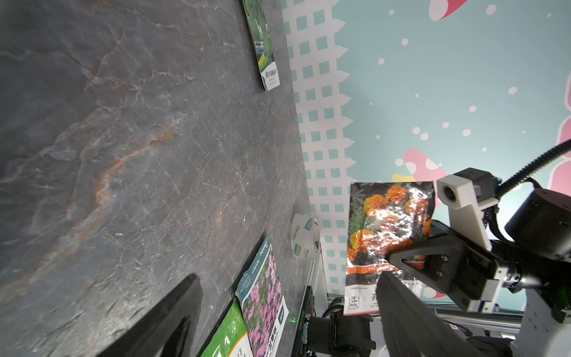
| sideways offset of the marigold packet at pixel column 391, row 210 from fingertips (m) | right: 0.126 |
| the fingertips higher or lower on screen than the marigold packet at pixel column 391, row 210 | lower |
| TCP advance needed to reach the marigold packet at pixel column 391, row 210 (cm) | 13.5 |
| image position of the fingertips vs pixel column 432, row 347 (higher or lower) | higher |
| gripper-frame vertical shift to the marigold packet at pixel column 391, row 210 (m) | down: 0.059 |
